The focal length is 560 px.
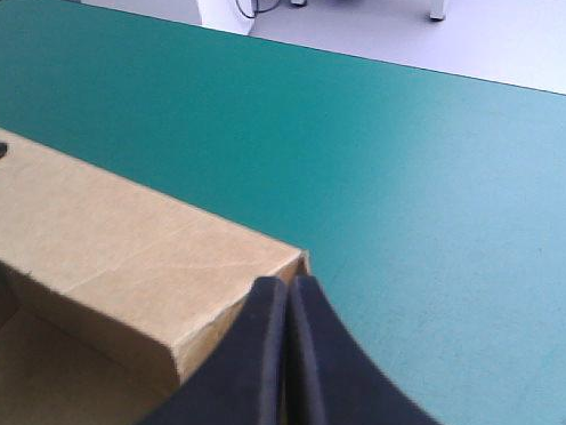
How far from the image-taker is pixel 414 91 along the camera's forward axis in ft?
2.087

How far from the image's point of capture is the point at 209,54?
72.3 cm

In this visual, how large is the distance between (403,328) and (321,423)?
0.402 metres

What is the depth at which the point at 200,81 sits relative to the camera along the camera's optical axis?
27.06 inches

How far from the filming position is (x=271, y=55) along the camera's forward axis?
0.709m

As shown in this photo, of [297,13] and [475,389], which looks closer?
[475,389]

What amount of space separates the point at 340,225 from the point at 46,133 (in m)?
0.368

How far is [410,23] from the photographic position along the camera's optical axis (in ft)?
6.128

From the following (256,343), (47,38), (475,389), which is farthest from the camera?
(47,38)

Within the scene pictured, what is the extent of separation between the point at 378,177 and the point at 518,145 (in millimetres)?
146

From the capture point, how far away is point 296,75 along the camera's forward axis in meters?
0.678

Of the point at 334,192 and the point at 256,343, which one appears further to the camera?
the point at 334,192

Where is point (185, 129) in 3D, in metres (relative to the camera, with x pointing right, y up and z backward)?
(-0.111, 0.094, -0.633)

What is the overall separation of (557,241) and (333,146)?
22.7 cm

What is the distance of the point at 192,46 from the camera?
2.423ft

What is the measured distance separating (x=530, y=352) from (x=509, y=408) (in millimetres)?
48

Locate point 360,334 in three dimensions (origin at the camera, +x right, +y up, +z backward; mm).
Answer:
(61, -96, -457)

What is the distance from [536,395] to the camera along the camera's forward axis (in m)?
0.417

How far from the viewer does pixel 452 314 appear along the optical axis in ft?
1.510

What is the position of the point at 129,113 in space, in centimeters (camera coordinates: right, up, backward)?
(-18.2, 11.7, -66.0)

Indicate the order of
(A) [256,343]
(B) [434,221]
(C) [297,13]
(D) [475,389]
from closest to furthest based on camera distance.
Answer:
(A) [256,343] < (D) [475,389] < (B) [434,221] < (C) [297,13]

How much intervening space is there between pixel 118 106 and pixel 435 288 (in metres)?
0.424
